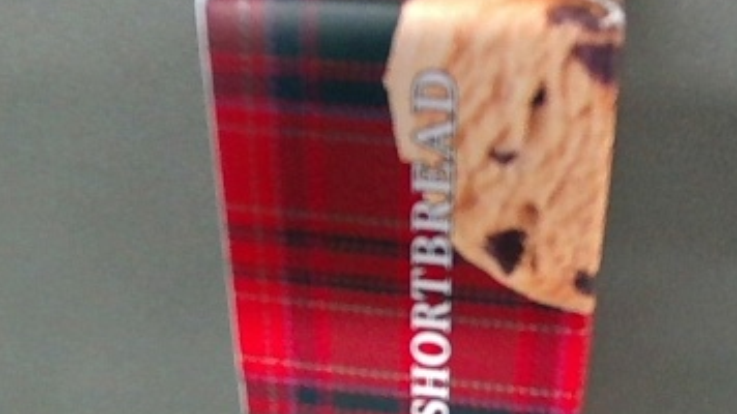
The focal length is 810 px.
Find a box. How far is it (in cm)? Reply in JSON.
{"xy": [410, 280], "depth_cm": 7.7}
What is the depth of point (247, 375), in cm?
8.5
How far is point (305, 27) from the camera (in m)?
0.068
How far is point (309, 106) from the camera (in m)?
0.071
